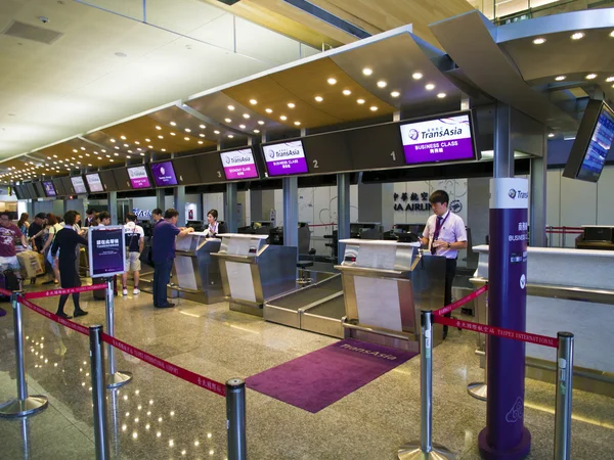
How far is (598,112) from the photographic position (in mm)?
4914

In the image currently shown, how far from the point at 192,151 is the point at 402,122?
6.58 metres

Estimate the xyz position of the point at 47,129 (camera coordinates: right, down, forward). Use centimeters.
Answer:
(-826, -321, 1367)

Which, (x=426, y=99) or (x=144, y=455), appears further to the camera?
(x=426, y=99)

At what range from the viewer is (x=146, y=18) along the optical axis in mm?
5848

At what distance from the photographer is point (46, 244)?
9289 millimetres

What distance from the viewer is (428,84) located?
17.0 feet

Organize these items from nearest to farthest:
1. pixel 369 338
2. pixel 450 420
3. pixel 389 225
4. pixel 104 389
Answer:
1. pixel 104 389
2. pixel 450 420
3. pixel 369 338
4. pixel 389 225

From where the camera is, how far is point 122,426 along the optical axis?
10.6 feet

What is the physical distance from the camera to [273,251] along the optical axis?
6.78 m

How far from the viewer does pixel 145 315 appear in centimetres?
679

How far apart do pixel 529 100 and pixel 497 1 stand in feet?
4.99

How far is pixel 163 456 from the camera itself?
2.83 metres

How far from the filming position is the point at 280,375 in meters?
4.20

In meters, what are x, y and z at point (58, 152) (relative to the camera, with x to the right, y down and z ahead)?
(-7.42, -2.31, 12.84)

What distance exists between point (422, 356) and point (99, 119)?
39.4ft

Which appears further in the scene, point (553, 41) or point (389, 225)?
point (389, 225)

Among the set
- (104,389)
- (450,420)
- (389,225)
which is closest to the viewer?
(104,389)

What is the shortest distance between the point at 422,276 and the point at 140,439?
322cm

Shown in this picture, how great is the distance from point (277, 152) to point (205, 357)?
13.8 ft

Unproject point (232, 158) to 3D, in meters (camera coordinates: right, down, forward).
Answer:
(-1.53, -1.47, 8.86)

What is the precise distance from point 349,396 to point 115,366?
2.33 meters
